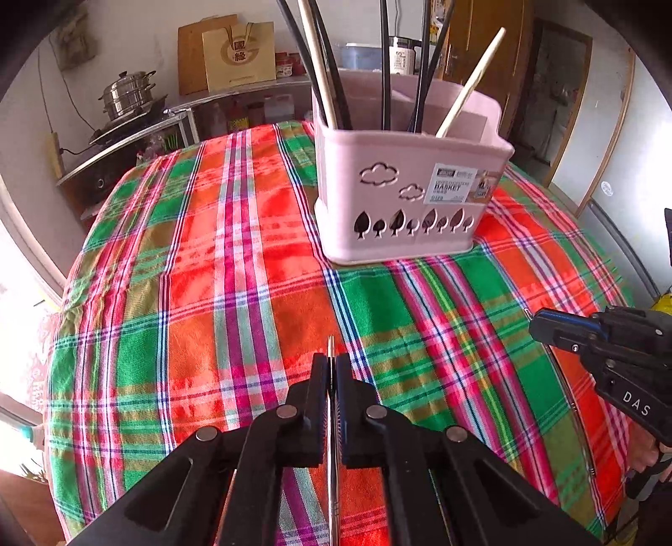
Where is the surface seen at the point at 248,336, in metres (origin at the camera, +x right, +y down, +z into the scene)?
(-0.057, 0.028, 0.166)

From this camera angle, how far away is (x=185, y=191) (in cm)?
27.6

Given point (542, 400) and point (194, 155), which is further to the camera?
point (194, 155)

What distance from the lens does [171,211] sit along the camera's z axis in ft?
0.826

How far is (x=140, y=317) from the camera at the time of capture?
6.68 inches

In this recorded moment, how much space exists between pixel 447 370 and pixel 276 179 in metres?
0.265

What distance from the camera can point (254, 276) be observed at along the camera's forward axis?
194 millimetres

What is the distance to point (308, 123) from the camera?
40.0 centimetres

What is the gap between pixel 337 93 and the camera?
0.127 metres

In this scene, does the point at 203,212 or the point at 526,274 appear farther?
the point at 203,212

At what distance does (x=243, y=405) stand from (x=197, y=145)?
45.7cm

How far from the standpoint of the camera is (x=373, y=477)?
0.119 m

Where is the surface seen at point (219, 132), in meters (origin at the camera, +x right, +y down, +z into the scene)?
(-0.581, -0.832, 1.042)

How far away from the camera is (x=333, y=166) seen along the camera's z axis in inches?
5.73

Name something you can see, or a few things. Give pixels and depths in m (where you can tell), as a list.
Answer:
- paper bag (240, 55)
- pink chopstick basket (403, 198): 0.168 m
- steel steamer pot (126, 93)
- thin metal chopstick (331, 349)

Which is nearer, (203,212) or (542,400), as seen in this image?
(542,400)

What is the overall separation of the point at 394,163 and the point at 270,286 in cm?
12.2

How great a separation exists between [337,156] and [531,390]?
0.698ft
